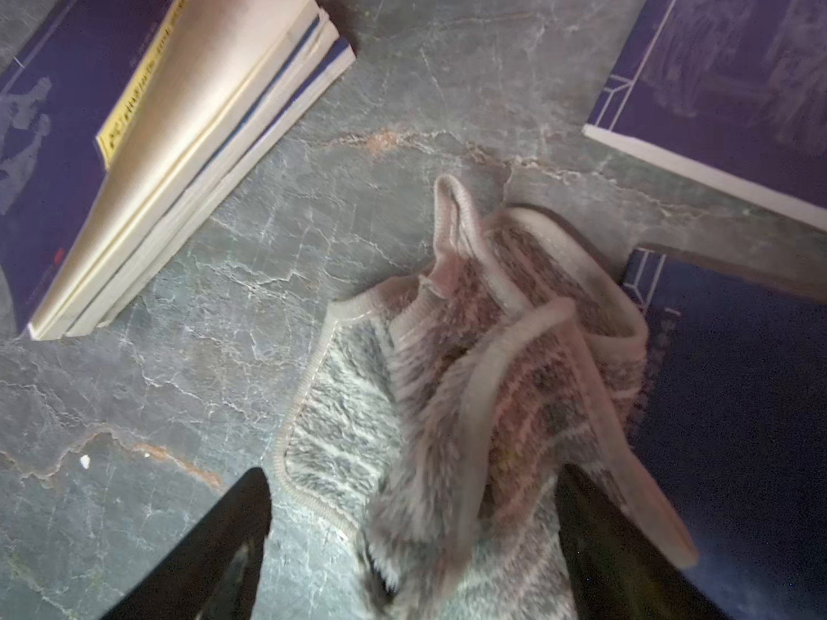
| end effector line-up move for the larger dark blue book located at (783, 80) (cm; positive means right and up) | +13.3, +8.6 |
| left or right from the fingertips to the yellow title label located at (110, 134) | left |
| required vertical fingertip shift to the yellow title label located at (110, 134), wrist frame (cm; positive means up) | +6.4 |
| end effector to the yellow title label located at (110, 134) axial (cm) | 12.1 |
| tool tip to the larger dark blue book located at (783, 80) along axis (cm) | 8.9 |
